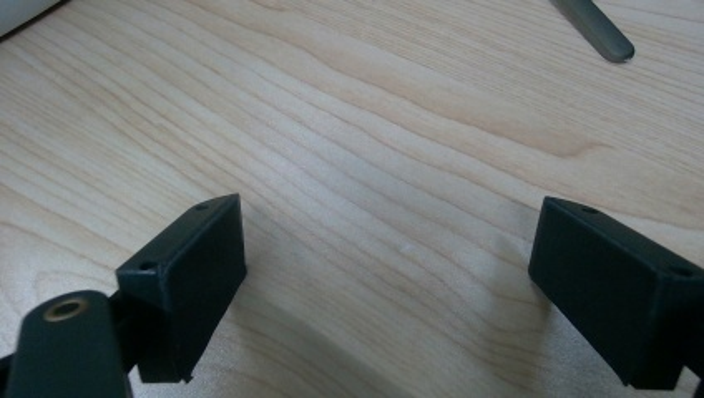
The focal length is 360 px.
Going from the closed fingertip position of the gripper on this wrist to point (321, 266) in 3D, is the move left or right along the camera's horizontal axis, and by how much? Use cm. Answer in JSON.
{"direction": "left", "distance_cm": 1.8}

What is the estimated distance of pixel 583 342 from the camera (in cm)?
9.6

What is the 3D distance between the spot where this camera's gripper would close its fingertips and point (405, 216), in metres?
0.008

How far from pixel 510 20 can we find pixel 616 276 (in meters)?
0.127

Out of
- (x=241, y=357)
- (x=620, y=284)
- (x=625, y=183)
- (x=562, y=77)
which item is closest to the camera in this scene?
(x=620, y=284)

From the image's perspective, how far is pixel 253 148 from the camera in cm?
12.5

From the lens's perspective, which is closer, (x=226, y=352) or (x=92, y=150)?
(x=226, y=352)

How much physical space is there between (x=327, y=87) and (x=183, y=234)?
0.284 feet

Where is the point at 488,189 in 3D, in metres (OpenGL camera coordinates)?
(0.044, 0.003, -0.116)

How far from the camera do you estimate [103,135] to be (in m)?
0.128

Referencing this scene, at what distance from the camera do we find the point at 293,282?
10.4 cm

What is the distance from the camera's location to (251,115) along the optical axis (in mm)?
132

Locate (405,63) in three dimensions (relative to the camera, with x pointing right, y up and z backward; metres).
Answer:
(0.022, 0.053, -0.142)

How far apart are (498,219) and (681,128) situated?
79 mm

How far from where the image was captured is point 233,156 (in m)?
0.124

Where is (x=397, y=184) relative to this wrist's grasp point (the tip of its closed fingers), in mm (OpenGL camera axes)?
(6, 11, -5)

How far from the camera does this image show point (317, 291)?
0.338 ft

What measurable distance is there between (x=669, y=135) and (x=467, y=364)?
10.9cm

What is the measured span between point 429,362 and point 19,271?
0.122 metres

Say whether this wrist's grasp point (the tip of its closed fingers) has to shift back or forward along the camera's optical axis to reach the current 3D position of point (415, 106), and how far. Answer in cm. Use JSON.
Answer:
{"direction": "forward", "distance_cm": 2.0}

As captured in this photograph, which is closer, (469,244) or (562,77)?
(469,244)

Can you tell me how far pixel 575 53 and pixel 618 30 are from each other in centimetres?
1.9

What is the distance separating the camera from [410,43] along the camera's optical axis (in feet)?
0.483

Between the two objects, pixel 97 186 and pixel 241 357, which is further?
pixel 97 186

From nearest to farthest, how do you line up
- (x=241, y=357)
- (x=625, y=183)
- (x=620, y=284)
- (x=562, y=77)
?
(x=620, y=284), (x=241, y=357), (x=625, y=183), (x=562, y=77)

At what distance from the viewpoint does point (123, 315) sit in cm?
6.2

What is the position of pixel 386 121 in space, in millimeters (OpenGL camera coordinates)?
(12, 27, -129)
